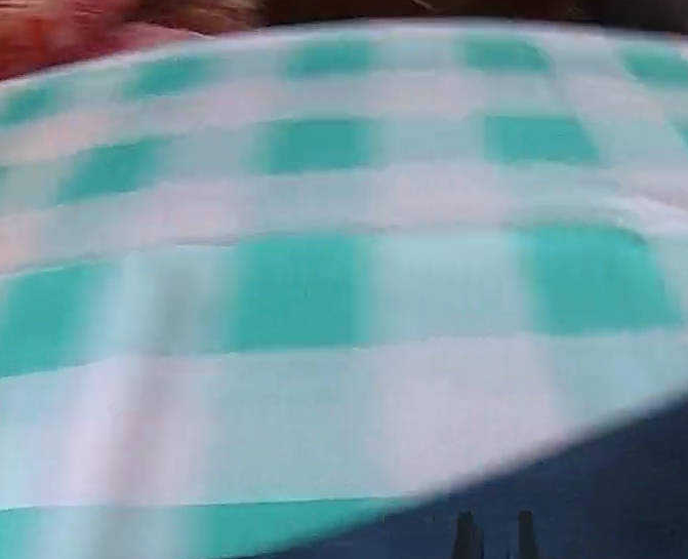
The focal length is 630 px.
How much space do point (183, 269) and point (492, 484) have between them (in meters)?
0.145

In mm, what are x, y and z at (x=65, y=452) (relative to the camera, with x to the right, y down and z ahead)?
(-93, 51, 187)

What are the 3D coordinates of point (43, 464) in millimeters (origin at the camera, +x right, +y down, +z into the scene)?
(-101, 54, 184)

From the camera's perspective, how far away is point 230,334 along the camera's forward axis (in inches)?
8.54

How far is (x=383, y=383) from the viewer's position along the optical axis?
19.8 centimetres

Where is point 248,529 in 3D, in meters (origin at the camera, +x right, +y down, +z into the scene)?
(-0.028, 0.066, 0.162)

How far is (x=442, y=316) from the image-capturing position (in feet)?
0.713

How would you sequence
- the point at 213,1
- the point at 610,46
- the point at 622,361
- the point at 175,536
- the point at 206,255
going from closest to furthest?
the point at 175,536
the point at 622,361
the point at 206,255
the point at 610,46
the point at 213,1

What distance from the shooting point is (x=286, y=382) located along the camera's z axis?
0.201 metres

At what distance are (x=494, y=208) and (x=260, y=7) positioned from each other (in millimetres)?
846

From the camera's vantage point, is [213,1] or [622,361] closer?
[622,361]

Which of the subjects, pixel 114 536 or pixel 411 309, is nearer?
pixel 114 536

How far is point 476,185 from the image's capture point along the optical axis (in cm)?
27.5

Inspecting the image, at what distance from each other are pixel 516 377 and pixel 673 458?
0.057 metres

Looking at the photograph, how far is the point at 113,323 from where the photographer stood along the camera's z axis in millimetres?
228

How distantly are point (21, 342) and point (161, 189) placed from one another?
9.9 cm

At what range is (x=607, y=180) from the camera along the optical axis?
0.278m

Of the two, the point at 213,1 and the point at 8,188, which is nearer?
the point at 8,188

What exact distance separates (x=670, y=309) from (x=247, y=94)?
0.843 feet

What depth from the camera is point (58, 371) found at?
21.2 centimetres

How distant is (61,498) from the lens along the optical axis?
0.571 ft

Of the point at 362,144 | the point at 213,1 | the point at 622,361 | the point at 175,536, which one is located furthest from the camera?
the point at 213,1

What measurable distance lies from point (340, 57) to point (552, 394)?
274 mm
